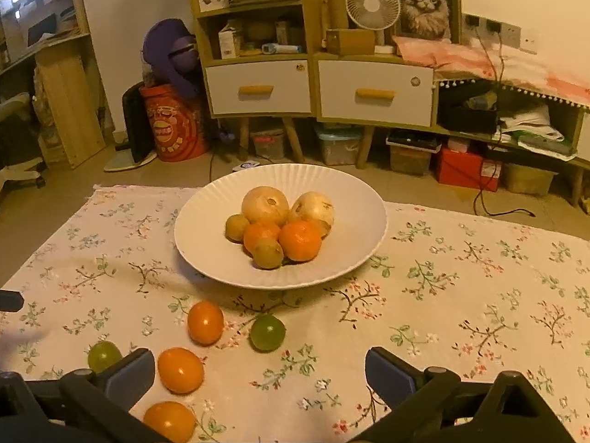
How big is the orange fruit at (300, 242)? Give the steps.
True span ≈ 3.7 cm
Opposite edges: (295, 221), (305, 261)
Apparent span = √((305 − 295)² + (261 − 221)²) = 41 px
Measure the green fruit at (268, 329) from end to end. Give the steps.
True span ≈ 2.9 cm
Opposite edges: (259, 351), (275, 317)
Apparent span = √((275 − 259)² + (351 − 317)²) = 38 px
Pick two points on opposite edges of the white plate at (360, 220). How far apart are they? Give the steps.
True span ≈ 20.5 cm
Opposite edges: (175, 242), (385, 211)
Apparent span = √((385 − 175)² + (242 − 211)²) = 212 px
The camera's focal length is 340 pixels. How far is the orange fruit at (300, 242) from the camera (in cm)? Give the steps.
Distance = focal length × true span / apparent span = 340 × 3.7 / 41 = 30.7 cm
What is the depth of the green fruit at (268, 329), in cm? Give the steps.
Distance = focal length × true span / apparent span = 340 × 2.9 / 38 = 25.9 cm
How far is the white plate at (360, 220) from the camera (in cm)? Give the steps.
Distance = focal length × true span / apparent span = 340 × 20.5 / 212 = 32.9 cm
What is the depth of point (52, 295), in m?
0.336
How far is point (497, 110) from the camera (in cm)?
77.1
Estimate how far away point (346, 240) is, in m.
0.317
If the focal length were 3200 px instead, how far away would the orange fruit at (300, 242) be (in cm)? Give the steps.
Distance = focal length × true span / apparent span = 3200 × 3.7 / 41 = 288.8 cm
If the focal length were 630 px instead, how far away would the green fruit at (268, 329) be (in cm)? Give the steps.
Distance = focal length × true span / apparent span = 630 × 2.9 / 38 = 48.1 cm
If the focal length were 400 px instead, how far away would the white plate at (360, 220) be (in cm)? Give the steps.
Distance = focal length × true span / apparent span = 400 × 20.5 / 212 = 38.7 cm
